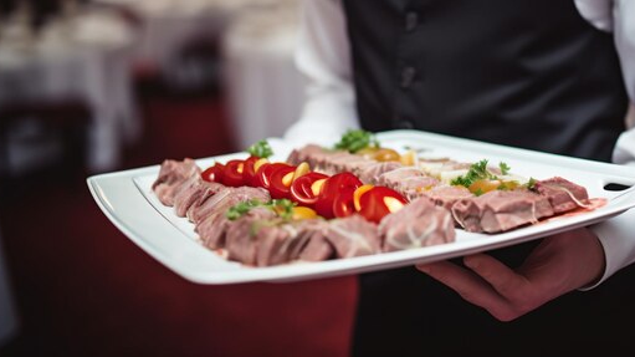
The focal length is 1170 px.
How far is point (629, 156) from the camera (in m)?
1.03
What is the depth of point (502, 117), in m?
1.10
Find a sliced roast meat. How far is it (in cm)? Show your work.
Location: (501, 210)
Endpoints: (454, 215), (551, 207)
Span in pixels = √((551 − 454)² + (215 − 207)²) = 97 px
True span ≈ 7.2 cm
Depth = focal length × true span ÷ span in pixels = 1170 × 7.2 ÷ 97 = 86.8 cm
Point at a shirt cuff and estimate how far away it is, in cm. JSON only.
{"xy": [624, 239], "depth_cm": 95.4}
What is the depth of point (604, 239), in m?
0.94
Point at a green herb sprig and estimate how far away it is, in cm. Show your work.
Location: (255, 203)
Endpoints: (228, 209), (293, 207)
Span in pixels = √((293 − 228)² + (209 − 207)²) = 65 px
True span ≈ 5.0 cm
Depth = focal length × true span ÷ span in pixels = 1170 × 5.0 ÷ 65 = 90.0 cm
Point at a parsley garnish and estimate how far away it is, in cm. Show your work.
Location: (485, 176)
Endpoints: (452, 179), (516, 184)
Span in pixels = √((516 − 452)² + (184 − 179)²) = 64 px
True span ≈ 5.2 cm
Depth = focal length × true span ÷ span in pixels = 1170 × 5.2 ÷ 64 = 95.1 cm
